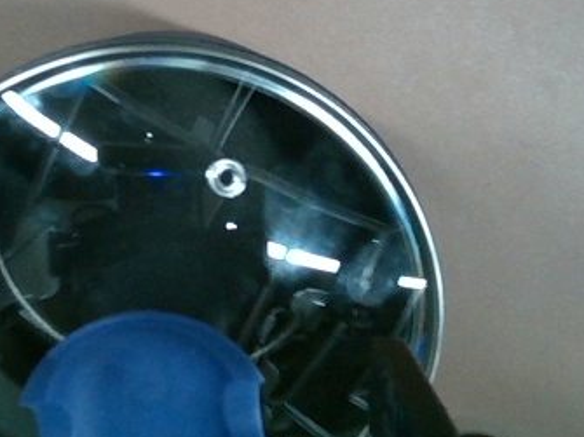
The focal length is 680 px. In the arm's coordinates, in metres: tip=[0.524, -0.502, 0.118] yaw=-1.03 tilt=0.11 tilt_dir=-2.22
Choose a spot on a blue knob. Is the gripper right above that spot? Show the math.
Blue knob: at (149, 416)
Going straight down, the gripper lands at: (172, 375)
Error right in the picture ≈ -0.005 m
Error up in the picture ≈ -0.006 m
Picture right, in the arm's axes = (cos(yaw), sin(yaw)) = (cos(-1.03), sin(-1.03)) = (0.515, -0.857)
Picture up, in the arm's axes = (-sin(yaw), cos(yaw)) = (0.857, 0.515)
Move = error right × picture right + error up × picture up = -0.005 × (0.515, -0.857) + (-0.006) × (0.857, 0.515) = (-0.008, 0.001) m
New position = tip + move = (0.524, -0.502) + (-0.008, 0.001) = (0.516, -0.501) m
Distance to move = √((-0.008)² + 0.001²) = 0.008 m
Lined up (within 0.02 m)? 0.008 < 0.02, so yes
